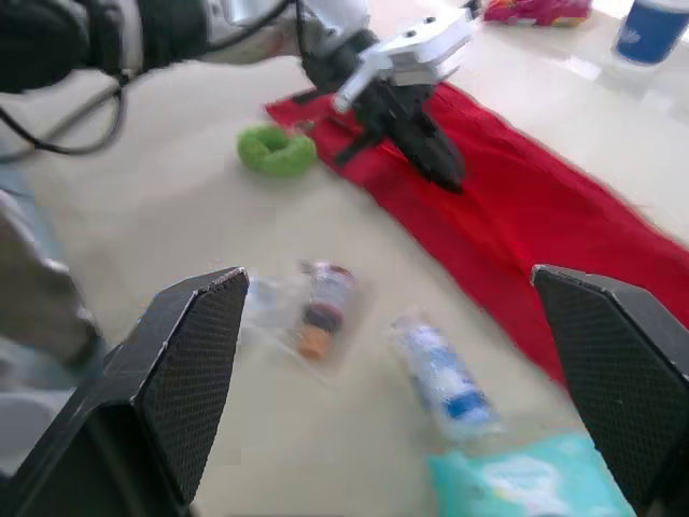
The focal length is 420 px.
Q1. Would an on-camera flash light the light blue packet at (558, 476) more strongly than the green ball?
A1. yes

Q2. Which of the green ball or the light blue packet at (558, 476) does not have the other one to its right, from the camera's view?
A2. the light blue packet

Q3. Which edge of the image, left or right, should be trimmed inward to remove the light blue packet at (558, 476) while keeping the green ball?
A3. right

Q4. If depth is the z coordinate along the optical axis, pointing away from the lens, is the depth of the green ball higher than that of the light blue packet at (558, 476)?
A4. yes

